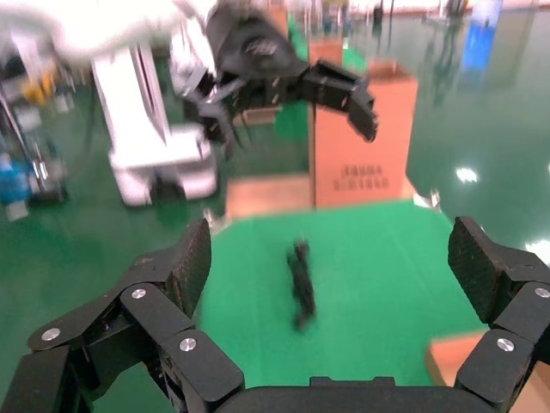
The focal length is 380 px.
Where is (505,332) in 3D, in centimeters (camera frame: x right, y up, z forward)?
(5.1, -2.8, 7.8)

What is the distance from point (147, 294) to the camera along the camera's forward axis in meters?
0.10

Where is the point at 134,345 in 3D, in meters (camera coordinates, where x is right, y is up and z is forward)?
(-0.036, -0.036, 0.101)

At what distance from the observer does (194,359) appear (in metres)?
0.08

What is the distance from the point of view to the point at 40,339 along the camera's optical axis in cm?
8.9

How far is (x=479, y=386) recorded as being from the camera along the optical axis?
0.215ft

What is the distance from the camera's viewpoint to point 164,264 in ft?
0.39

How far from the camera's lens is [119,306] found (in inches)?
4.12

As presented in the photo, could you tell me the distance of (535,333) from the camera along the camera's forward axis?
7.8 cm

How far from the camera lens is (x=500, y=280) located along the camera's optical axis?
0.11 m

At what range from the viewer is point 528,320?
8.2 centimetres
